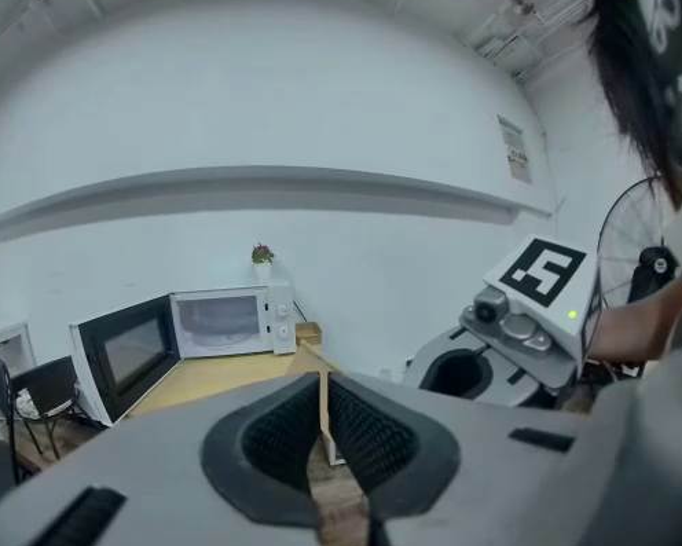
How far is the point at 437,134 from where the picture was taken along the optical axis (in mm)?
1061

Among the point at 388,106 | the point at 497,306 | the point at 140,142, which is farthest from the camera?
the point at 388,106

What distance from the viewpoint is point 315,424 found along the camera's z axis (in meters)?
0.10

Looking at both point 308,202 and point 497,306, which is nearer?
point 497,306

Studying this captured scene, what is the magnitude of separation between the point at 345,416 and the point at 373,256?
1082mm

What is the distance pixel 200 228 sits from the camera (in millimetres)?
852

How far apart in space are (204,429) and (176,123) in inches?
45.57

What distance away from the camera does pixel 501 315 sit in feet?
0.46

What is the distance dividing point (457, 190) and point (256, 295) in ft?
4.22

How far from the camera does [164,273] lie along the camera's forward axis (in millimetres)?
802

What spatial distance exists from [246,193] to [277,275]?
43.9cm

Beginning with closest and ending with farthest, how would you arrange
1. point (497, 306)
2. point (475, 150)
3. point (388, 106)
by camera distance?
point (497, 306) → point (388, 106) → point (475, 150)

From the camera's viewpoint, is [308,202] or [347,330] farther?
[347,330]

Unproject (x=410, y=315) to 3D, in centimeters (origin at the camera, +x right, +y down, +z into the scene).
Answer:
(42.8, 26.2, 124.8)

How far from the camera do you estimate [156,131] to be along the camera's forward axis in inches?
23.79

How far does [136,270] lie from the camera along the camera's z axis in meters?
0.75

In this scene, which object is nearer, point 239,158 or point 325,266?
point 239,158

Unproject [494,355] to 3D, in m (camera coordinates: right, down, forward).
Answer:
(0.116, 0.062, 0.134)

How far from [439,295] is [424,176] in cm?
74.1

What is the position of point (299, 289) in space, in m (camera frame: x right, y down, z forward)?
(-0.209, 0.084, 1.022)

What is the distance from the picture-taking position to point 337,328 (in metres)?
1.10

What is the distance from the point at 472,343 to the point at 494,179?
5.345 ft

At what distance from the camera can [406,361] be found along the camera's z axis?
126.0cm
